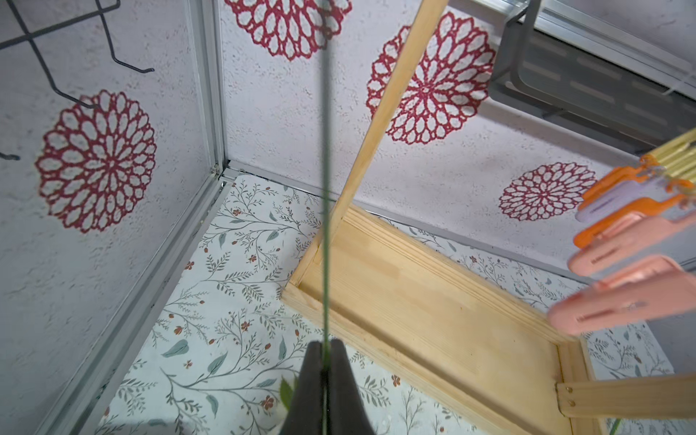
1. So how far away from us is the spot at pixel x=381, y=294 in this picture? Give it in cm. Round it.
47 cm
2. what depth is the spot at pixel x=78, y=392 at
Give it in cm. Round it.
32 cm
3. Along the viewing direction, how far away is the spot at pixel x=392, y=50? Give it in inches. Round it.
15 in
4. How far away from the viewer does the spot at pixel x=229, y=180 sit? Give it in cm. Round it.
55 cm
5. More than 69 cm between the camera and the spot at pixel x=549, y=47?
no
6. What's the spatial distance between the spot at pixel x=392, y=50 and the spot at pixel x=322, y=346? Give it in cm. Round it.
42 cm
